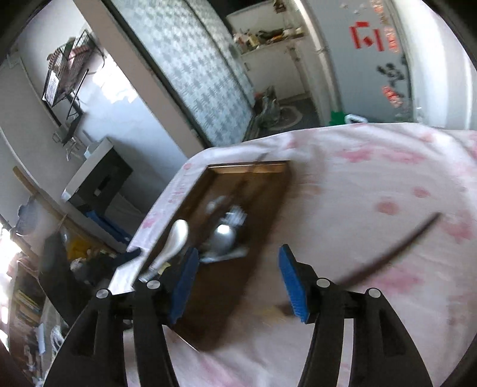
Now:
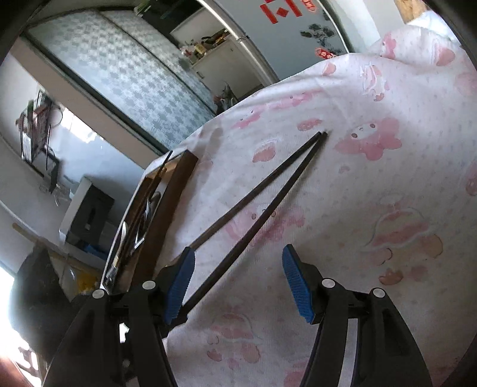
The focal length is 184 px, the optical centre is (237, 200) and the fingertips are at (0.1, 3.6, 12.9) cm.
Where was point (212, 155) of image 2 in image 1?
[320, 179]
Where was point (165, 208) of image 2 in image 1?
[259, 223]
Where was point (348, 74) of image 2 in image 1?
[446, 153]
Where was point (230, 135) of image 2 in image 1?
[338, 164]
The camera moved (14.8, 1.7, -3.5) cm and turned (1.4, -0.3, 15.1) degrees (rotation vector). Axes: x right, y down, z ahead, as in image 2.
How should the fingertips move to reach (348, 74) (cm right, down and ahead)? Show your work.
Same point in image 1: (446, 153)
Lens distortion: too large to triangulate
Depth ≈ 17.1 cm
Right of the camera ≈ 15.1 cm
Down from the camera ≈ -17.3 cm
Offset = (right, down, depth) - fingertips = (15.1, -17.3, 17.1) - (0.1, 3.6, 12.9) = (15.0, -20.9, 4.2) cm
Between the fingers? no
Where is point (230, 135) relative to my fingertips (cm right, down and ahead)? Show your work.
Same point in image 1: (338, 164)
Lens distortion: too large to triangulate
Depth ≈ 28.0 cm
Right of the camera ≈ -1.1 cm
Down from the camera ≈ -10.4 cm
Offset = (right, down, depth) - fingertips = (-1.1, -10.4, 28.0) - (0.1, 3.6, 12.9) = (-1.2, -14.0, 15.1) cm
Between the fingers? no
